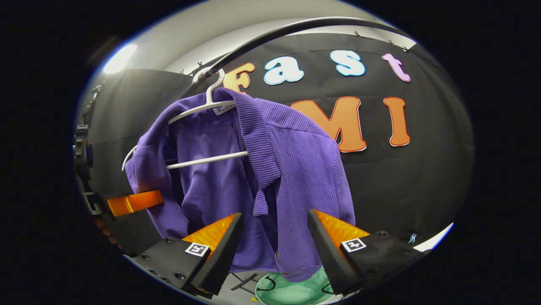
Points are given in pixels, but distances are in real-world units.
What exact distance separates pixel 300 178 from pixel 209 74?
266mm

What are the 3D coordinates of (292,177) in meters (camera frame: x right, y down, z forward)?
(0.033, 0.039, 0.209)

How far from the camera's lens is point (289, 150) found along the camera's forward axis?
0.678 ft

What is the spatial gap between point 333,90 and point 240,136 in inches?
24.87

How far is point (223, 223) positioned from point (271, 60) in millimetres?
964

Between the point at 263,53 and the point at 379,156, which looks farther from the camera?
the point at 263,53

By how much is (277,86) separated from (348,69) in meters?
0.453

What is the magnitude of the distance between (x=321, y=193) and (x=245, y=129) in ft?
0.540

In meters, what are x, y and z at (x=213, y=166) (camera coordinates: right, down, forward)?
(-0.112, 0.023, 0.242)

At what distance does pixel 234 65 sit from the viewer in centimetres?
72.6

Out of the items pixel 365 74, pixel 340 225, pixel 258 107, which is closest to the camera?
pixel 340 225

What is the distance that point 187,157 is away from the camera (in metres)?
0.231

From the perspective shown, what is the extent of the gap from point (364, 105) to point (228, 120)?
66.5 centimetres

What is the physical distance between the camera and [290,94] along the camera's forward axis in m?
0.668

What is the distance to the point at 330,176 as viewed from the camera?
0.664 feet

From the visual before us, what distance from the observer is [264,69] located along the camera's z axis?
0.701m

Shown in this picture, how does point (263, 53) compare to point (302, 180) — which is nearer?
point (302, 180)

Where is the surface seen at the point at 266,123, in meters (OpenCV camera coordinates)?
(-0.008, -0.056, 0.199)

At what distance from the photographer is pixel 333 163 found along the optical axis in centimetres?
20.2

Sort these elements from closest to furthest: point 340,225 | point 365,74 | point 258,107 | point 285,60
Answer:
1. point 340,225
2. point 258,107
3. point 365,74
4. point 285,60

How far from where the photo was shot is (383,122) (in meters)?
0.489

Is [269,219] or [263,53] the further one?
[263,53]

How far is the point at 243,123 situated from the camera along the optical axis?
19.0cm
